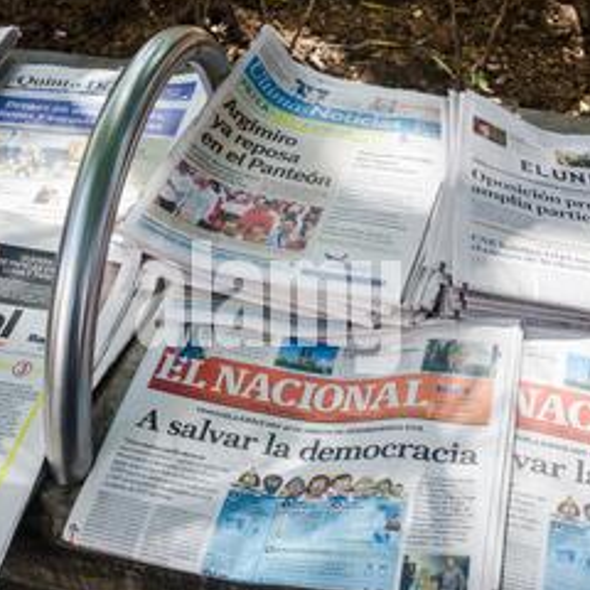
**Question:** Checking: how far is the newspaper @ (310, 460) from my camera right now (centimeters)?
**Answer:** Its depth is about 98.3 centimeters.

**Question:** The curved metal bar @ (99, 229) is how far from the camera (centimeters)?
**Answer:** The camera is 90.6 centimeters from the curved metal bar @ (99, 229).

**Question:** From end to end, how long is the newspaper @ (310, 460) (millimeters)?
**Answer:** Roughly 331 millimeters.

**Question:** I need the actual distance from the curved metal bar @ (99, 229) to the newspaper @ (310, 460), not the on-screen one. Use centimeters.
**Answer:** It's about 24.7 centimeters.

